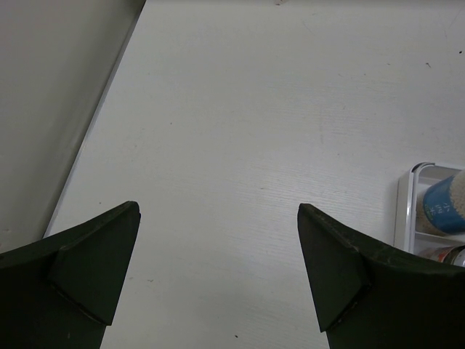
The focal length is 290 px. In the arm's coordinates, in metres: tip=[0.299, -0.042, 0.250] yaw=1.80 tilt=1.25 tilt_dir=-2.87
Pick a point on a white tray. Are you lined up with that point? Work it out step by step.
White tray: at (423, 174)
Where the gripper would land if lowered straight down: (247, 255)
Offset right in the picture ≈ 0.224 m
Offset up in the picture ≈ 0.092 m
Picture right, in the arm's axes = (cos(yaw), sin(yaw)) = (cos(1.80), sin(1.80)) = (-0.227, 0.974)
Picture up, in the arm's axes = (-sin(yaw), cos(yaw)) = (-0.974, -0.227)
Move = offset right × picture right + offset up × picture up = 0.224 × (-0.227, 0.974) + 0.092 × (-0.974, -0.227) = (-0.140, 0.197) m
New position = tip + move = (0.299, -0.042) + (-0.140, 0.197) = (0.159, 0.155) m
Distance to move = √((-0.140)² + 0.197²) = 0.242 m
Lined up (within 0.02 m)? 0.242 ≥ 0.02, so no
